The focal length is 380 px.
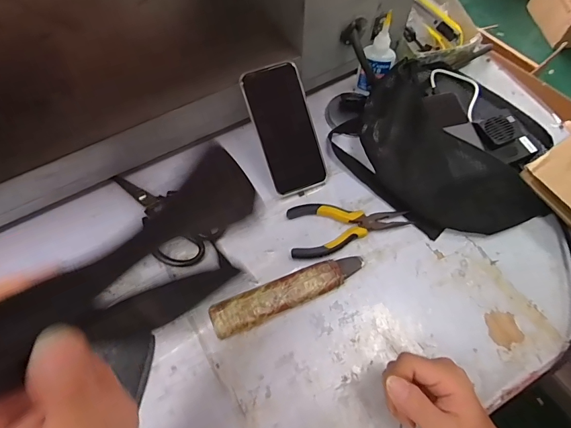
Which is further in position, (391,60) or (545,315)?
(391,60)

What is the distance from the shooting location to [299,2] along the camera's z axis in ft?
1.427

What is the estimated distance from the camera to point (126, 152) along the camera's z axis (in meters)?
0.476

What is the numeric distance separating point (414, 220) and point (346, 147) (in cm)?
14.1

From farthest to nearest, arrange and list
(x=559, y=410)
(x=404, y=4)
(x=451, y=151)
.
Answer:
(x=559, y=410)
(x=404, y=4)
(x=451, y=151)

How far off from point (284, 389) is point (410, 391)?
14.3 centimetres

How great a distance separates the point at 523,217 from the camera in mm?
484

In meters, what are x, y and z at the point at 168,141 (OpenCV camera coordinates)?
(-0.150, -0.094, 0.484)

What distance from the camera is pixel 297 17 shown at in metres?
0.453

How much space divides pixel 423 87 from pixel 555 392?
1.004m

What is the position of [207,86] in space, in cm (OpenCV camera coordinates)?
(-9.9, -16.1, 47.7)

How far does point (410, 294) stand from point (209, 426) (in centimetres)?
27.0

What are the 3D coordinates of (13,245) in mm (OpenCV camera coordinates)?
(-372, 43, 516)

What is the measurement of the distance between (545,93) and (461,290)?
3.166 ft

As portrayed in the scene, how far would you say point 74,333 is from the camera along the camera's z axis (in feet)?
0.527

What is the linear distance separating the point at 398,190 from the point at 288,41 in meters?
0.240

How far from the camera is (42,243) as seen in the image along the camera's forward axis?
535mm

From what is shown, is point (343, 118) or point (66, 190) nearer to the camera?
point (66, 190)

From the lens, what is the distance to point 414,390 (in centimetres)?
32.8

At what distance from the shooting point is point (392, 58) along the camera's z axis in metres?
0.520

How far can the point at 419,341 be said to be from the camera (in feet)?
1.416

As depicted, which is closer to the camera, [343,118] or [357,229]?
[357,229]

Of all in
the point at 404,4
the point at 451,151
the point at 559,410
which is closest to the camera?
the point at 451,151
